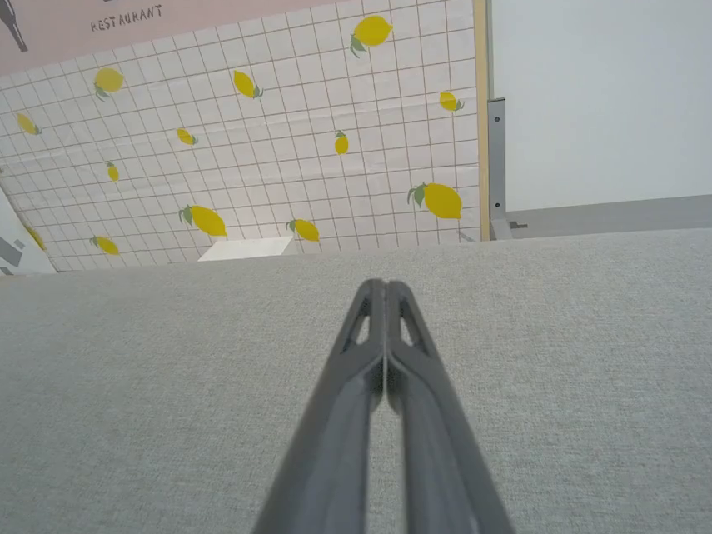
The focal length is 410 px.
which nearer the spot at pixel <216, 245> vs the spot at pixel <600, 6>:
the spot at pixel <600, 6>
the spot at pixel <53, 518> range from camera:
23.0 cm
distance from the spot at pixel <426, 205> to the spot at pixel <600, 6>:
54.4 cm
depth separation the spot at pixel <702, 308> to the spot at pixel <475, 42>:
45.4 cm
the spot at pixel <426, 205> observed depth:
91.7 cm
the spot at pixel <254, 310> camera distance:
37.3 cm
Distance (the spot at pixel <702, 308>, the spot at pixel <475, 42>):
63.4 cm
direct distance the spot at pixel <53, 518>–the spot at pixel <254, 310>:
19.1 cm
